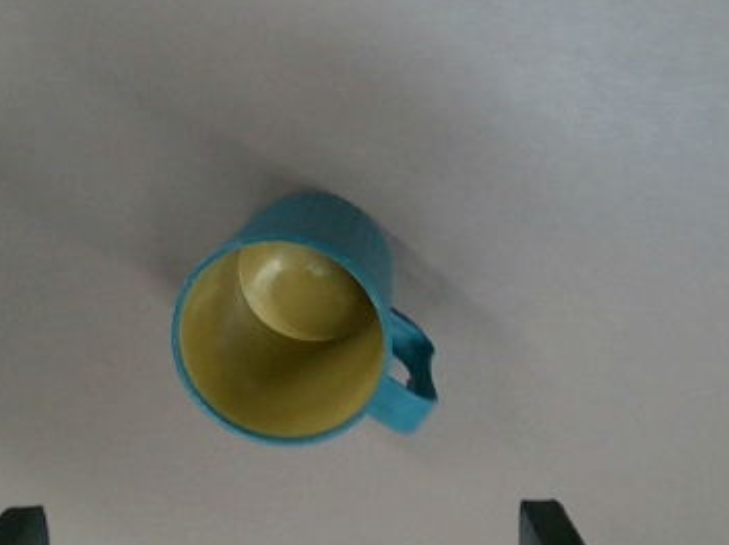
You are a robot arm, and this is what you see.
Sweeping your eyes across this photo in one direction, from which side, left or right, should you start so that the handle at [399, 407] is seen before the cup at [288, 331]?
Answer:
right
If paper is unrolled rightward across the image from beyond both, which of the handle at [399, 407] or the cup at [288, 331] vanishes under it first?
Answer:
the cup
